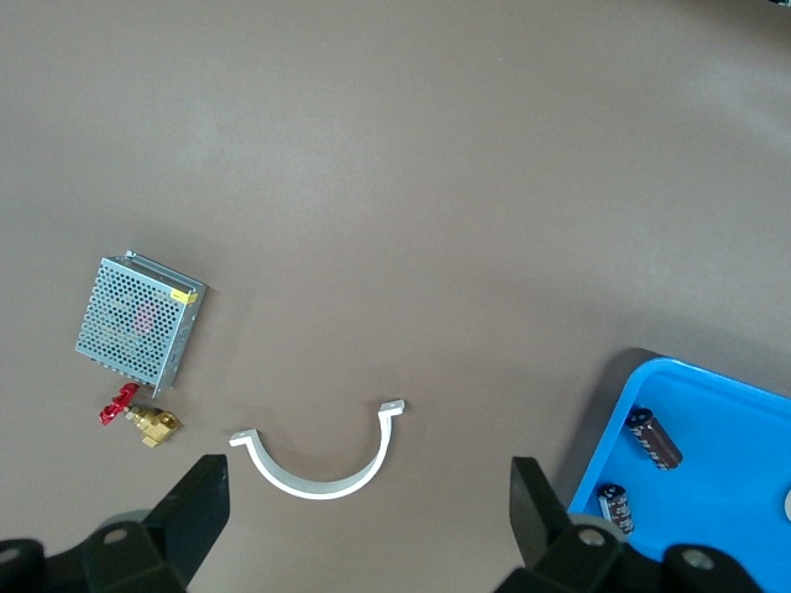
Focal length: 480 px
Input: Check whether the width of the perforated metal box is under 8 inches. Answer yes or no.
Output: yes
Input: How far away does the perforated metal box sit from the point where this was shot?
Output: 19.6 inches
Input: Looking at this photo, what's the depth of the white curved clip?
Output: 21.3 inches
